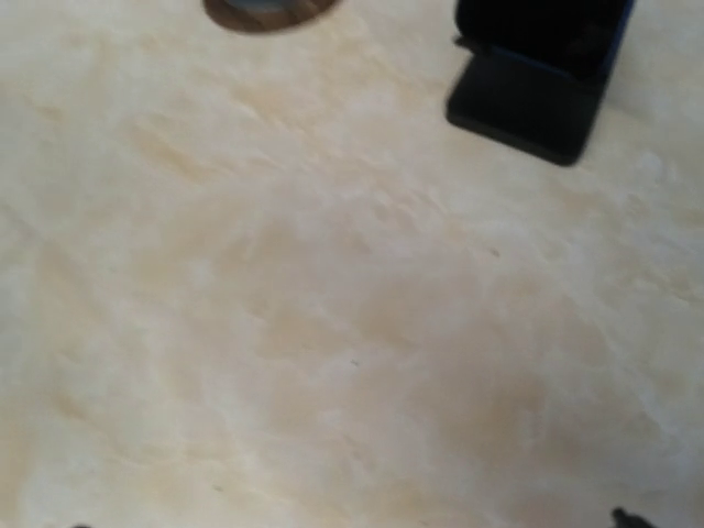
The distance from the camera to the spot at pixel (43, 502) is 212mm.
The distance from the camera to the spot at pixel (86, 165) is 283mm.
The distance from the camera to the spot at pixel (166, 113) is 292mm.
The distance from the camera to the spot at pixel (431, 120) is 272mm.
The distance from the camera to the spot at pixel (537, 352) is 219mm.
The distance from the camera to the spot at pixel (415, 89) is 281mm.
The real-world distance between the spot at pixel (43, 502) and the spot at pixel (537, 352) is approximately 217mm.
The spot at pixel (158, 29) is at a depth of 323mm.
